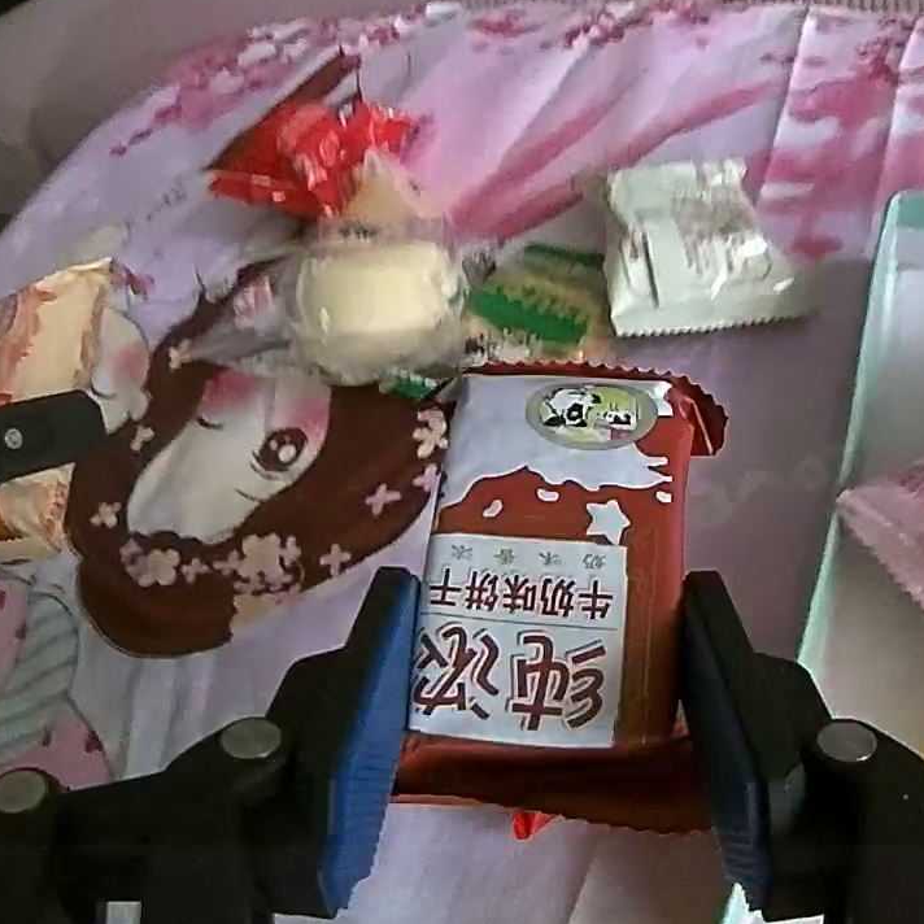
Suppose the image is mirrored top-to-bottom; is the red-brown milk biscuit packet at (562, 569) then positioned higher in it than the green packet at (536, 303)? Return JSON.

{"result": "yes"}

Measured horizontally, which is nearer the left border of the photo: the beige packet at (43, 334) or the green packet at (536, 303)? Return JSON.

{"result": "the beige packet"}

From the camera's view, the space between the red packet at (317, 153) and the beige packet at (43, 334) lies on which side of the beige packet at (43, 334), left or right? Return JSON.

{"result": "right"}

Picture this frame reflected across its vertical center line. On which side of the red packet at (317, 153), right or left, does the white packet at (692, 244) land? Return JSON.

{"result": "left"}

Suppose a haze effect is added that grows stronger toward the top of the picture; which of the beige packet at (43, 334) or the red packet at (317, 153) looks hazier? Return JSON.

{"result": "the red packet"}

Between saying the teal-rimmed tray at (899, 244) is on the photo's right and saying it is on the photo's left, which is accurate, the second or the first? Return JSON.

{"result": "the first"}

